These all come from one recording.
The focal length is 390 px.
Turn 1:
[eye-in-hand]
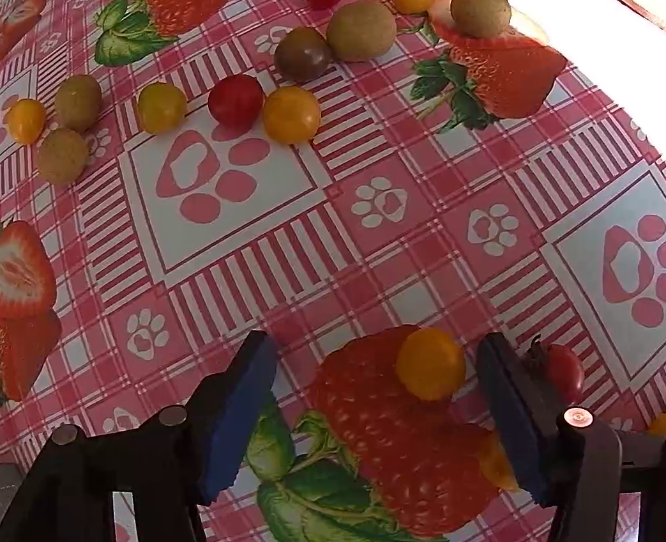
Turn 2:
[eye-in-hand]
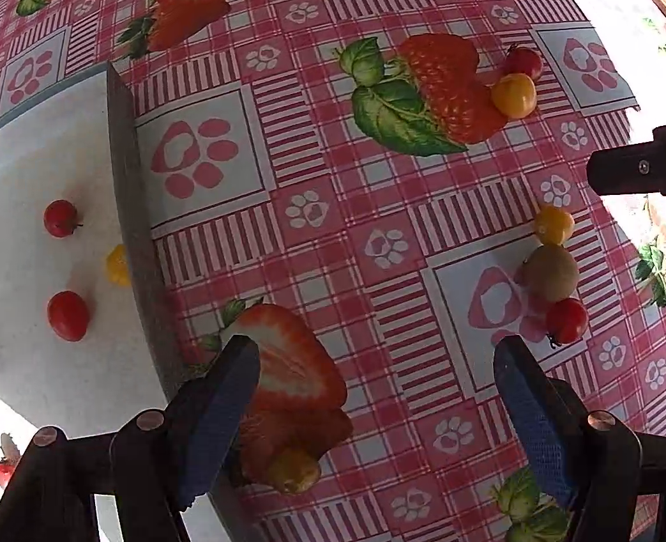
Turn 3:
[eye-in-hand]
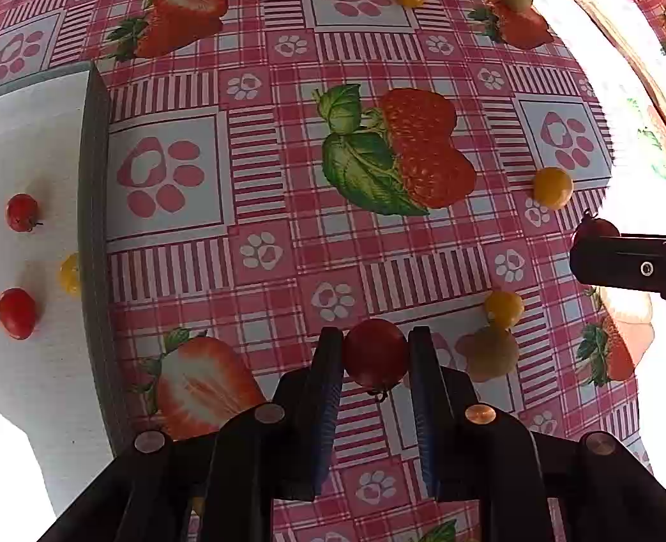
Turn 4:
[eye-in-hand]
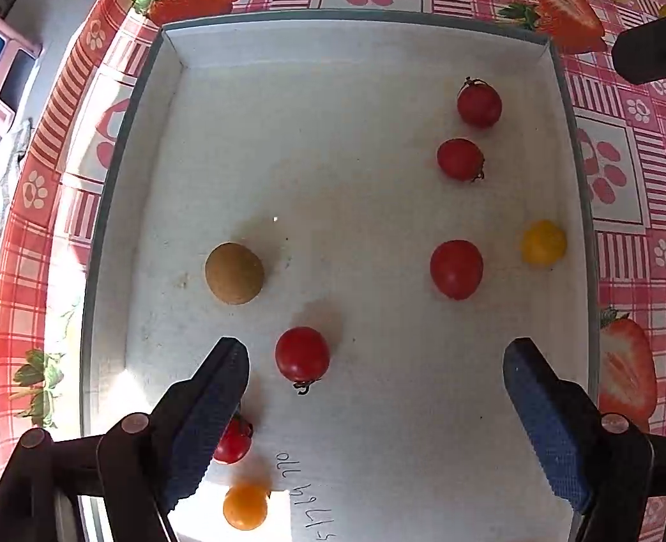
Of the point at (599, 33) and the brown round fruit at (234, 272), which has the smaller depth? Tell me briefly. The brown round fruit at (234, 272), I think.
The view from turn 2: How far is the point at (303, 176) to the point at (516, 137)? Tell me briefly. I'd say 11.4 cm.
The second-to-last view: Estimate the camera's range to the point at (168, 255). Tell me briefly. I'd say 17.6 cm.
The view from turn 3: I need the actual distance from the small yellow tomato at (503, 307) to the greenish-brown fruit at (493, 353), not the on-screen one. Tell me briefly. My estimate is 2.4 cm.
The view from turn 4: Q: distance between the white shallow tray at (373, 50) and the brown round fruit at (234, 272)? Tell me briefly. Somewhere around 13.2 cm.
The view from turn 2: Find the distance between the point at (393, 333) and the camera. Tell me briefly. It's roughly 17.3 cm from the lens.
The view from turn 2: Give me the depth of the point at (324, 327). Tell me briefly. 17.4 cm, roughly.
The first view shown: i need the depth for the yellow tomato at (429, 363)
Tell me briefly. Around 10.8 cm.
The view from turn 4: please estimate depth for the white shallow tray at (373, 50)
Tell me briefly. Roughly 18.2 cm.
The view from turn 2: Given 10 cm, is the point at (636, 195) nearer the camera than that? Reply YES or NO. NO
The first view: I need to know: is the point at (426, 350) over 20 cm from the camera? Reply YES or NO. NO
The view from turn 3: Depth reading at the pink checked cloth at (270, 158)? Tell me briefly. 19.1 cm, roughly.
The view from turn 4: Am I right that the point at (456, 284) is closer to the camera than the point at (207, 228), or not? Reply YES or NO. YES
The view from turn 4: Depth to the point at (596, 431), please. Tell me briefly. The camera is 6.3 cm from the point at (596, 431).
